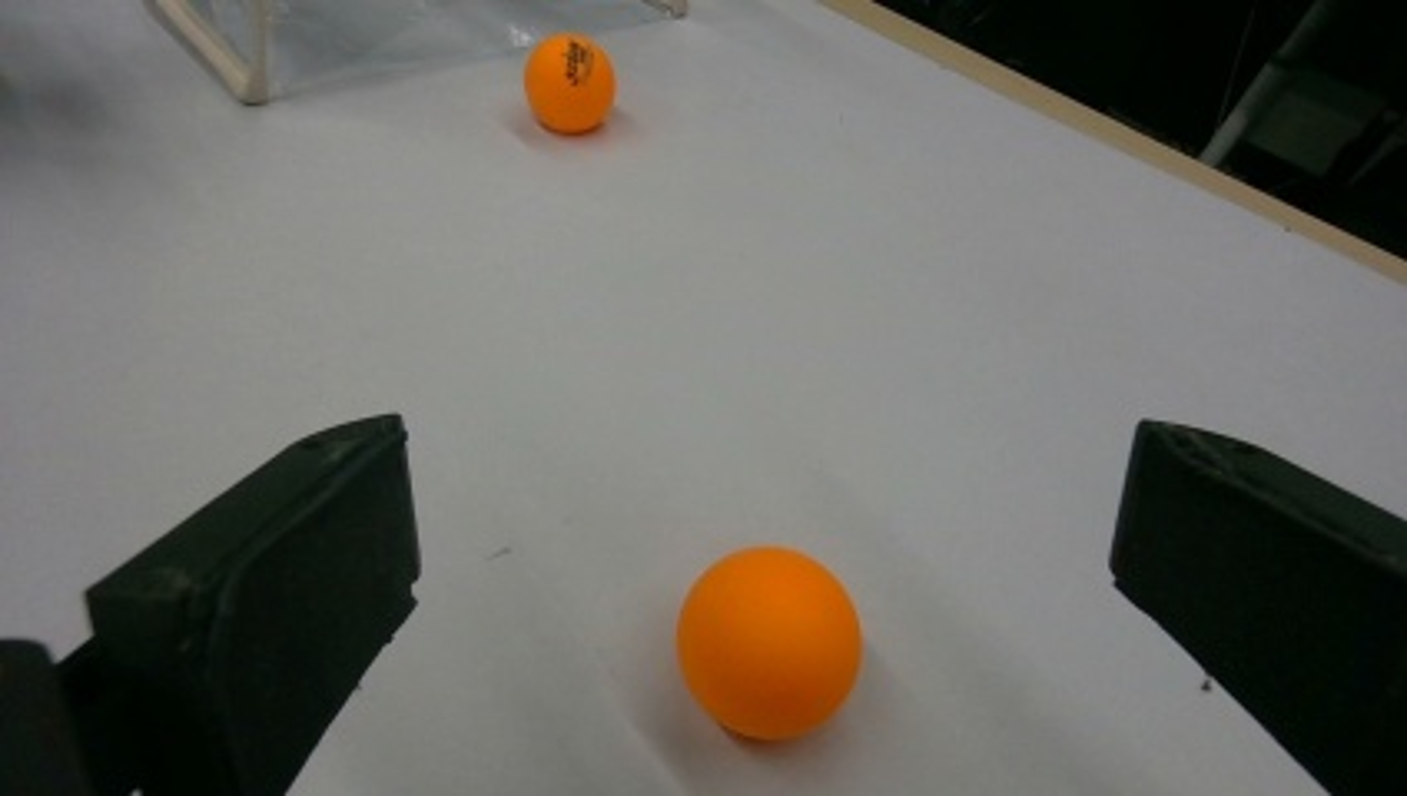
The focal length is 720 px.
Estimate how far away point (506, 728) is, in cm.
15.7
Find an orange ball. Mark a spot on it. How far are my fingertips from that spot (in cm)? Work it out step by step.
Where the fingertips would meet: at (759, 438), depth ≈ 11.2 cm
Orange ball: at (768, 641), depth ≈ 14.3 cm
Ahead = object depth - fingertip depth = 14.3 - 11.2 = 3.1 cm
Right of the fingertips ≈ 0.4 cm
Down from the fingertips ≈ 4.2 cm
Total distance = sqrt(ahead^2 + right^2 + down^2) = sqrt(3.1^2 + 0.4^2 + 4.2^2) = 5.2 cm
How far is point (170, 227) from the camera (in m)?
0.249
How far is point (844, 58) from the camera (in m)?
0.418
